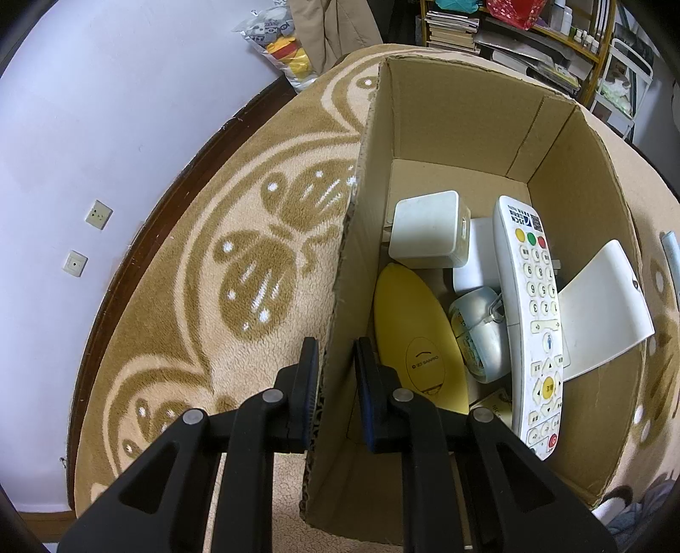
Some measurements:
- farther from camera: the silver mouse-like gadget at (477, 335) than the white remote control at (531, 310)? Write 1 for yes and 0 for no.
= 1
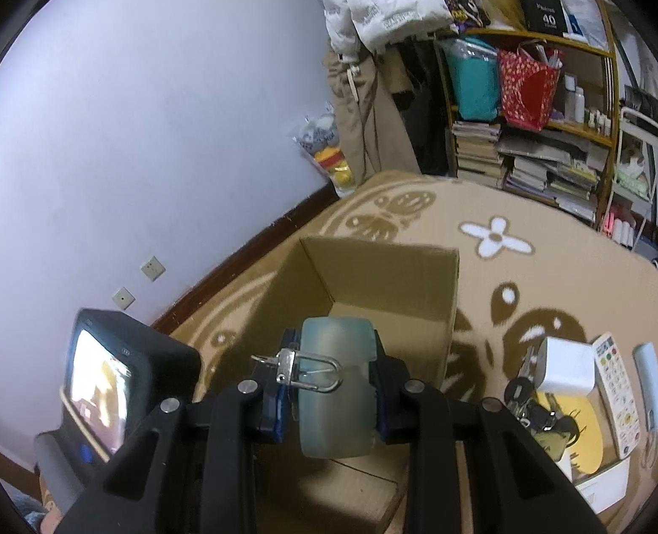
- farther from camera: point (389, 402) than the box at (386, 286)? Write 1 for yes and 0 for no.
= 0
